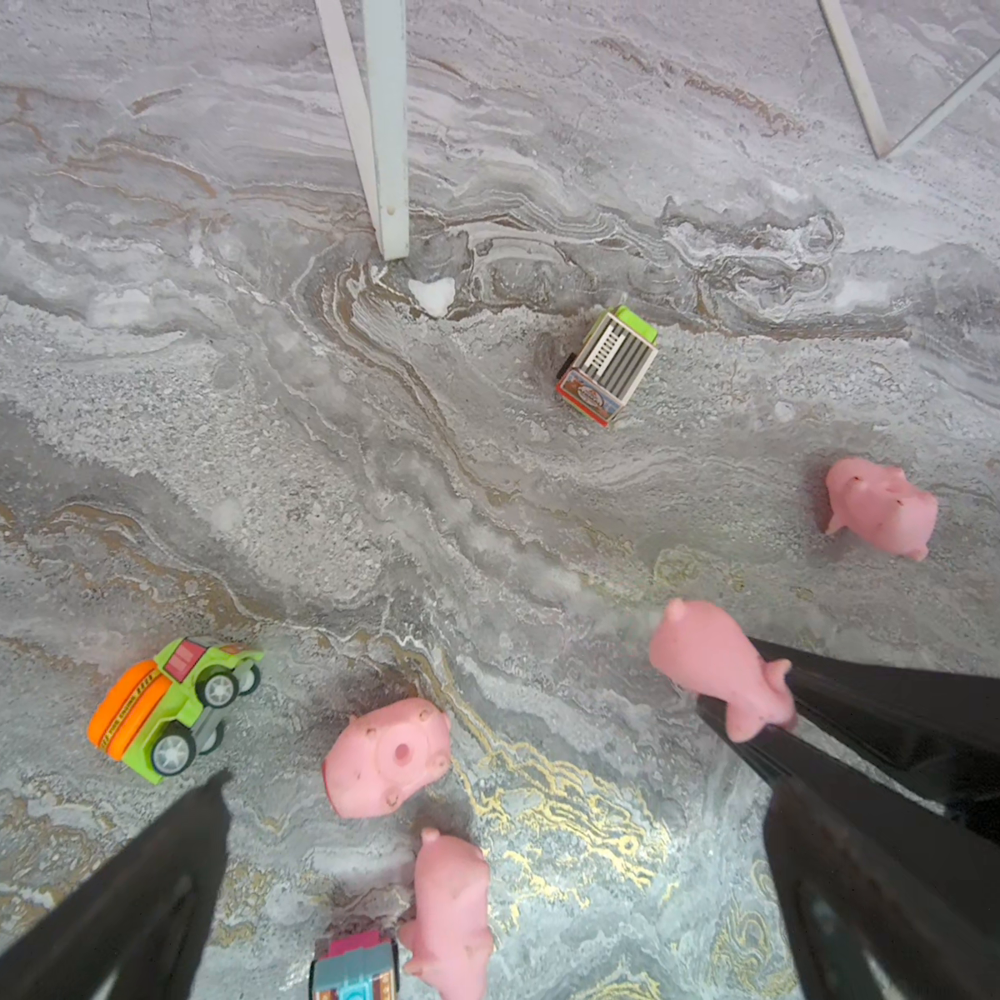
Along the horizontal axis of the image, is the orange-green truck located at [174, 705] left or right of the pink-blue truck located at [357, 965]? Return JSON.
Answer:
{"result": "left"}
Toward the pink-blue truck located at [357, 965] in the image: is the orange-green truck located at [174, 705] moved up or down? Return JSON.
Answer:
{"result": "down"}
